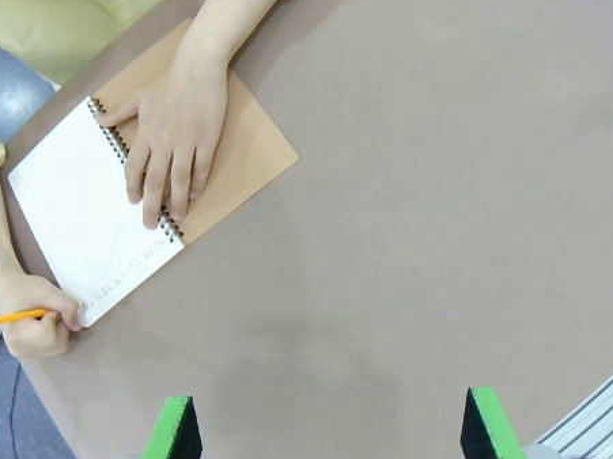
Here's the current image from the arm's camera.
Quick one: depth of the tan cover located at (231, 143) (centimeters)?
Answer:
Looks like 46.5 cm.
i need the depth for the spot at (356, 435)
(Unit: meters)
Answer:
Approximately 0.420 m.
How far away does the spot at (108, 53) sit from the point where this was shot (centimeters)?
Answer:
The spot at (108, 53) sits about 50.1 cm away.
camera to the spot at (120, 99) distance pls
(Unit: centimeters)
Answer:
Around 48.9 cm.
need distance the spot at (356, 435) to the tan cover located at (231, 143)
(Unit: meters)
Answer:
My estimate is 0.298 m.
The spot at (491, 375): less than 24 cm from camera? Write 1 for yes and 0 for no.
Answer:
0
